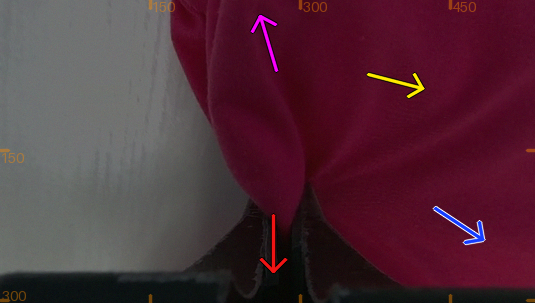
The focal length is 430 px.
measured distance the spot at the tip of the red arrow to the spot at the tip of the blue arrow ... 4.3 inches
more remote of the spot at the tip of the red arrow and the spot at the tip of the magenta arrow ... The spot at the tip of the magenta arrow
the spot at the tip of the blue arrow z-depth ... 6.0 inches
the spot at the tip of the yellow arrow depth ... 5.2 inches
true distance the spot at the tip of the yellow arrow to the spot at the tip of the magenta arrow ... 2.2 inches
